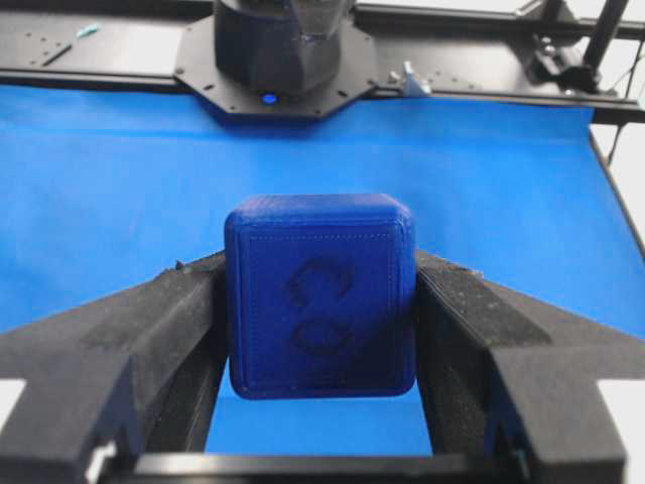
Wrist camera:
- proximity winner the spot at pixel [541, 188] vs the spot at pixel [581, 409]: The spot at pixel [581, 409]
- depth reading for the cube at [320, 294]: 11.8cm
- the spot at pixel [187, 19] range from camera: 72.8cm
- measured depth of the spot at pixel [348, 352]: 12.1cm
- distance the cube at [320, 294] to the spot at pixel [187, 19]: 67.7cm
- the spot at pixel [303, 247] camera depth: 11.7cm
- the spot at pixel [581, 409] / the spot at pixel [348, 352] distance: 4.6cm
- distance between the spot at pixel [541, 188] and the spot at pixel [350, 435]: 30.3cm
